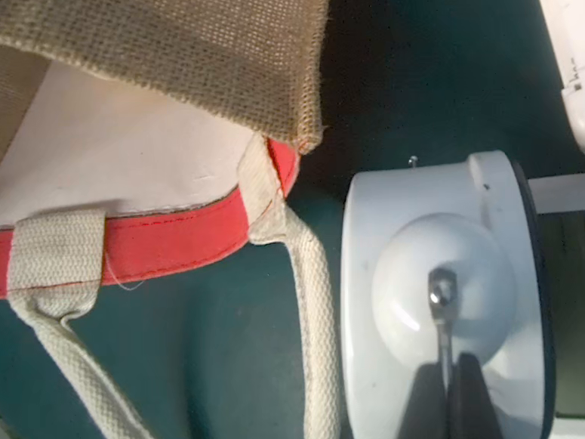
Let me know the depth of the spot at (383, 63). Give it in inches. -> I'd estimate 10.2 inches.
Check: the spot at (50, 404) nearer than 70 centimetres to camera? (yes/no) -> yes
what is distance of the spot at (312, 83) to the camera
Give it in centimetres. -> 18.4 centimetres.
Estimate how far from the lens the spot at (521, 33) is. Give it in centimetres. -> It's 21.4 centimetres away.
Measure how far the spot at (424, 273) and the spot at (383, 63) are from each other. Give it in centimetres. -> Looks like 18.0 centimetres.
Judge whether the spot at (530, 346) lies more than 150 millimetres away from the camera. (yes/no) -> no
